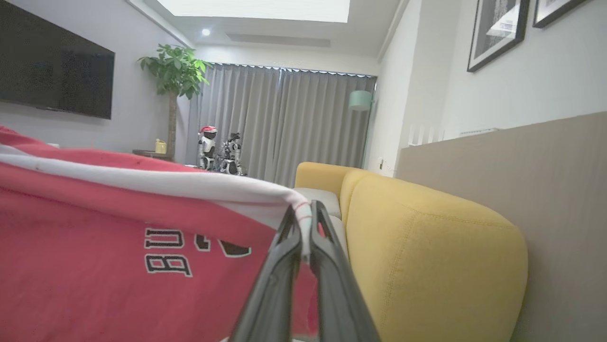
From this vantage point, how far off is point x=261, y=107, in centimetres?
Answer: 385.3 cm.
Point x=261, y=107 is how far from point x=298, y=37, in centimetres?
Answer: 116.5 cm.
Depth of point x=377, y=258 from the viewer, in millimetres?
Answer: 590 mm.
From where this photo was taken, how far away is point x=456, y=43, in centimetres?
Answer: 161.3 cm.
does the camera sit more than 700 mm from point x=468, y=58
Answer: Yes.
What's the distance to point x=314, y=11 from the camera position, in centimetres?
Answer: 260.7 cm.
